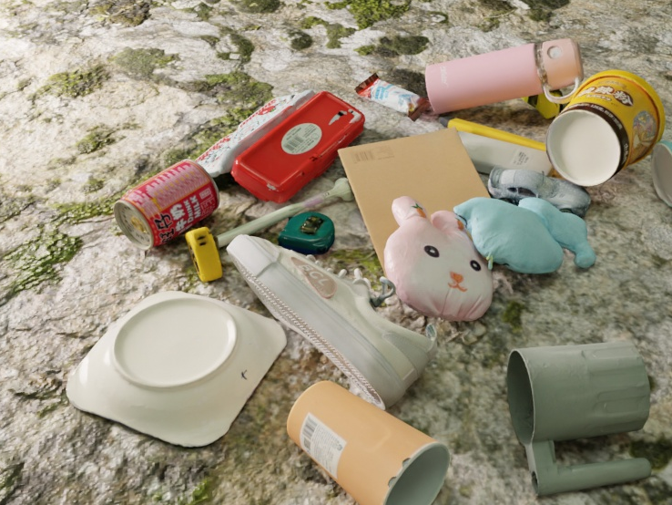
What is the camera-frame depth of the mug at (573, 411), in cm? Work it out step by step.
Edges: (578, 344), (578, 490)
True size parallel to the image plane: about 12.4 cm
Size in the image = 490 - 344 = 146 px
Focal length: about 840 px
Depth = focal length * true size / size in the image = 840 * 12.4 / 146 = 71.3 cm
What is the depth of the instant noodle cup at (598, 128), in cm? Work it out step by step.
Edges: (550, 161), (655, 91)
True size parallel to the image plane: about 14.9 cm
Size in the image = sqrt((655 - 550)^2 + (161 - 91)^2) = 126 px
Depth = focal length * true size / size in the image = 840 * 14.9 / 126 = 99.3 cm
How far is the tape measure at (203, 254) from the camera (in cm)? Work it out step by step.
Edges: (196, 228), (214, 281)
True size parallel to the image plane: about 5.7 cm
Size in the image = sqrt((214 - 196)^2 + (281 - 228)^2) = 56 px
Depth = focal length * true size / size in the image = 840 * 5.7 / 56 = 85.5 cm
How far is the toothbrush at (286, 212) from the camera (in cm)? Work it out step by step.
Edges: (216, 236), (350, 188)
True size parallel to the image plane: about 15.8 cm
Size in the image = sqrt((350 - 216)^2 + (236 - 188)^2) = 142 px
Depth = focal length * true size / size in the image = 840 * 15.8 / 142 = 93.5 cm
